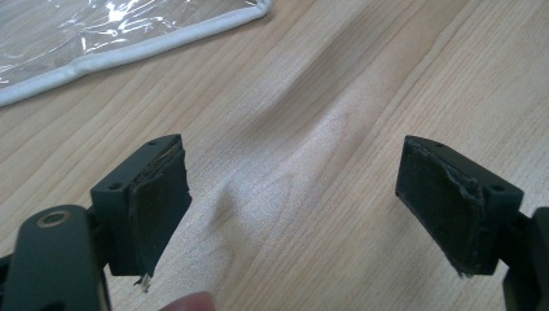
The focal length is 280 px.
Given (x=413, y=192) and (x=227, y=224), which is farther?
(x=227, y=224)

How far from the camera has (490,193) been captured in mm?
66

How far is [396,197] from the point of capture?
12.1 centimetres

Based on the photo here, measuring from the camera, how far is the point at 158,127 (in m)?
0.141

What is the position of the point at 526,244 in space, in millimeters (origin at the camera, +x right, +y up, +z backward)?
(56, -20, -62)

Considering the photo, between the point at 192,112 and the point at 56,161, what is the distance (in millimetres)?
73

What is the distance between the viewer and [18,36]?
0.166m

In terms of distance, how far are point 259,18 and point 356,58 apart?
5.9cm

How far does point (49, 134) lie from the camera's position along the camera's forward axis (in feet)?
0.477

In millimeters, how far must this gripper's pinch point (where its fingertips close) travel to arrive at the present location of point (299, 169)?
17

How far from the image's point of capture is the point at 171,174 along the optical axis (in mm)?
90

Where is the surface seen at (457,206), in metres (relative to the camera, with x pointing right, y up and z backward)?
(0.049, -0.014, -0.074)

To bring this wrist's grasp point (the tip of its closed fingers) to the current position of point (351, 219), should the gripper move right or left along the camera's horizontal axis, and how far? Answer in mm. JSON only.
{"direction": "right", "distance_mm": 23}

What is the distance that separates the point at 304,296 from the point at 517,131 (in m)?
0.118

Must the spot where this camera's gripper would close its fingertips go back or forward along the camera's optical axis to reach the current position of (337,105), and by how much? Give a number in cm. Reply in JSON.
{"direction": "forward", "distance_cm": 2.5}

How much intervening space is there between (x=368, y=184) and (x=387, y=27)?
8.6 cm

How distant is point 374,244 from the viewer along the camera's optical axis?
0.116 meters

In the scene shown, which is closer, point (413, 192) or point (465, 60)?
point (413, 192)

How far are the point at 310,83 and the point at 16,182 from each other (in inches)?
6.08

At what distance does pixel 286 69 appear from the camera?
0.145m

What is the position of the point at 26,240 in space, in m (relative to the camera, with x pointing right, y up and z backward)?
(-0.053, -0.018, -0.060)

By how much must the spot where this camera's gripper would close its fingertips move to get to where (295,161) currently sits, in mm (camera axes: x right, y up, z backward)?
(0, -1, -18)

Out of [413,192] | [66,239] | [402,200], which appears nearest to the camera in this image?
[66,239]

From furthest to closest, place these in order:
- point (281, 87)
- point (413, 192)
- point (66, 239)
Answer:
point (281, 87) > point (413, 192) > point (66, 239)

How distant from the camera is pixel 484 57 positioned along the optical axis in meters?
0.137

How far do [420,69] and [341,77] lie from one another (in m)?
0.039

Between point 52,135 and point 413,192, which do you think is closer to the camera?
point 413,192
